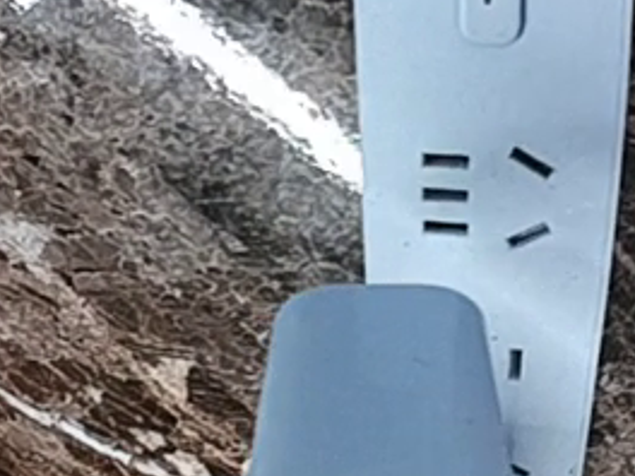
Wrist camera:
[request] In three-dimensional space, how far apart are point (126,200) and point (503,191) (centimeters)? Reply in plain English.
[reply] The distance is about 9.6 cm.
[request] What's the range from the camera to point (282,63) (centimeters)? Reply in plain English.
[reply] Roughly 16.4 cm.
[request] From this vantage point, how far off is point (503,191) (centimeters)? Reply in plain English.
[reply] The depth is 13.4 cm.
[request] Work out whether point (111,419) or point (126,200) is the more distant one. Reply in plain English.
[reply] Point (111,419), I'd say.
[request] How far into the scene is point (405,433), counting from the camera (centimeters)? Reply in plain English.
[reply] It's about 7.9 cm away.
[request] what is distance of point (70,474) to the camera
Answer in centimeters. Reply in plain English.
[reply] Depth: 25.6 cm.
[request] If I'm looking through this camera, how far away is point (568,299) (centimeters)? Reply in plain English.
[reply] Estimated at 14.1 cm.
